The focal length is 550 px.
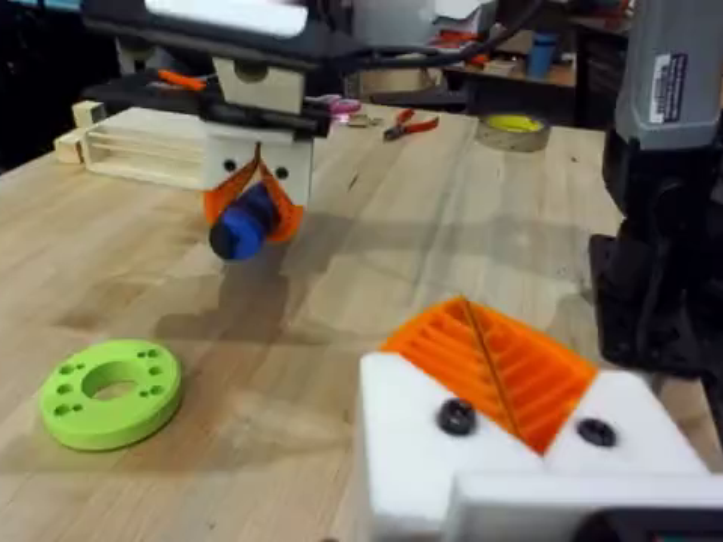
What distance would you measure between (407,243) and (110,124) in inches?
16.38

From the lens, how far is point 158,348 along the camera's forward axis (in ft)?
1.260

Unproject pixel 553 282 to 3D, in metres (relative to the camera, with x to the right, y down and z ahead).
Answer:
(0.179, 0.011, 0.521)

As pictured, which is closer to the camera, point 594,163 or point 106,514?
point 106,514

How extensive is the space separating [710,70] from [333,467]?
0.355 metres

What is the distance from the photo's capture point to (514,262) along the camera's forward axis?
55.0cm

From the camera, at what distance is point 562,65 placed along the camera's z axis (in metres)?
2.031

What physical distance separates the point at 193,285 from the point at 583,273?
0.369 meters

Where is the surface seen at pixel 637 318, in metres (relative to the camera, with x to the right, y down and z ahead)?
(0.225, 0.039, 0.458)

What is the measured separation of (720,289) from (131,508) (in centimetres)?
202.9

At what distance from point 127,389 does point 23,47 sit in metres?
2.291

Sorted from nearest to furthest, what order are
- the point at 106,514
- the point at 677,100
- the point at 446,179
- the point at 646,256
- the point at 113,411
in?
the point at 106,514 < the point at 113,411 < the point at 677,100 < the point at 646,256 < the point at 446,179

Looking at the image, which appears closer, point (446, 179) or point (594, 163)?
point (446, 179)

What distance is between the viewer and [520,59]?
6.604ft

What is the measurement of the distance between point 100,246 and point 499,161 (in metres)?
0.527

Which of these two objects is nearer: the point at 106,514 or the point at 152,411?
the point at 106,514

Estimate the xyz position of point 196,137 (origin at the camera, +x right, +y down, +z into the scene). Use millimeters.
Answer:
(-201, -162, 661)

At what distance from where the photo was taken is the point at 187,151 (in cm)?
64.8

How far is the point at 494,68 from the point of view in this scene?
1.937 metres

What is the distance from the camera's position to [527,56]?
197.5 cm

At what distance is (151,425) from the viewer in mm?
339

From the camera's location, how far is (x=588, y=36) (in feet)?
4.857

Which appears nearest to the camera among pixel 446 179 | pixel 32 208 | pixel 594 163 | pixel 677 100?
pixel 677 100
